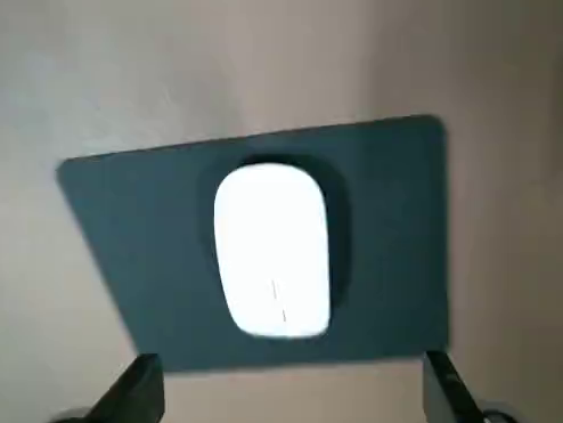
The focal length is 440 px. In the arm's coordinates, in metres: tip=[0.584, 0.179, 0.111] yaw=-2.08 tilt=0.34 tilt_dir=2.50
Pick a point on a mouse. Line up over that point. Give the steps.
Mouse: at (274, 246)
Going straight down, the gripper lands at: (312, 232)
Error right in the image ≈ -0.021 m
Error up in the image ≈ -0.009 m
Image right, in the arm's axes = (cos(yaw), sin(yaw)) = (cos(-2.08), sin(-2.08)) = (-0.487, -0.873)
Image up, in the arm's axes = (-sin(yaw), cos(yaw)) = (0.873, -0.487)
Move = error right × image right + error up × image up = -0.021 × (-0.487, -0.873) + (-0.009) × (0.873, -0.487) = (0.002, 0.023) m
Target = tip + move = (0.584, 0.179) + (0.002, 0.023) = (0.586, 0.202) m
Distance to move = √(0.002² + 0.023²) = 0.023 m
Lined up before the move (within 0.02 m)? 0.023 ≥ 0.02, so no
